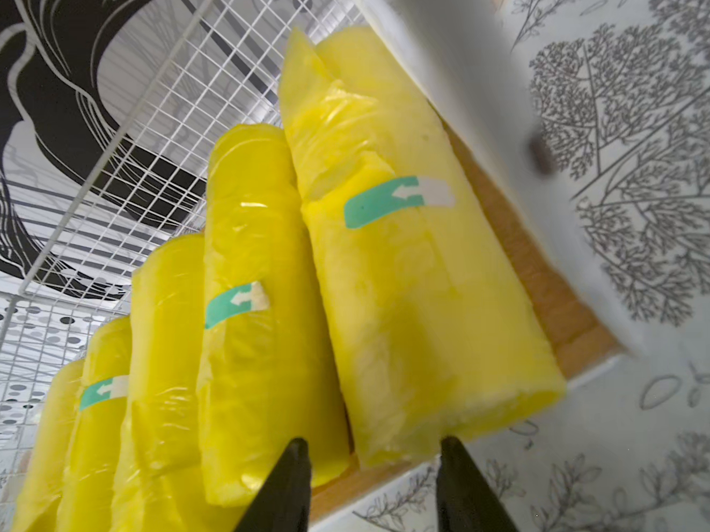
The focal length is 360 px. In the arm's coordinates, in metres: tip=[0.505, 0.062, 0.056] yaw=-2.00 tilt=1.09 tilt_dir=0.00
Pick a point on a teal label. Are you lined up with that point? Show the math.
Teal label: at (401, 193)
Spot straight below the gripper: (441, 455)
Gap right in the image ≈ 0.026 m, ignoring height (the point only appears left of the landing spot because of the viewpoint)
Gap up in the image ≈ 0.053 m
Image right, in the arm's axes = (cos(yaw), sin(yaw)) = (cos(-2.00), sin(-2.00)) = (-0.416, -0.909)
Image up, in the arm's axes = (-sin(yaw), cos(yaw)) = (0.909, -0.416)
Move = gap right × image right + gap up × image up = 0.026 × (-0.416, -0.909) + 0.053 × (0.909, -0.416) = (0.037, -0.046) m
Goal = tip + move = (0.505, 0.062) + (0.037, -0.046) = (0.542, 0.016) m
Length of the move = √(0.037² + (-0.046)²) = 0.059 m
Lined up (within 0.02 m)? 0.059 ≥ 0.02, so no
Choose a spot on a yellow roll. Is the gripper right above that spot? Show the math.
Yellow roll: at (444, 356)
Spot straight below the gripper: (441, 455)
Gap right in the image ≈ 0.032 m
Gap up in the image ≈ 0.017 m
Image right, in the arm's axes = (cos(yaw), sin(yaw)) = (cos(-2.00), sin(-2.00)) = (-0.416, -0.909)
Image up, in the arm's axes = (-sin(yaw), cos(yaw)) = (0.909, -0.416)
Move = gap right × image right + gap up × image up = 0.032 × (-0.416, -0.909) + 0.017 × (0.909, -0.416) = (0.002, -0.036) m
Goal = tip + move = (0.505, 0.062) + (0.002, -0.036) = (0.507, 0.026) m
Length of the move = √(0.002² + (-0.036)²) = 0.036 m
Lined up (within 0.02 m)? 0.036 ≥ 0.02, so no
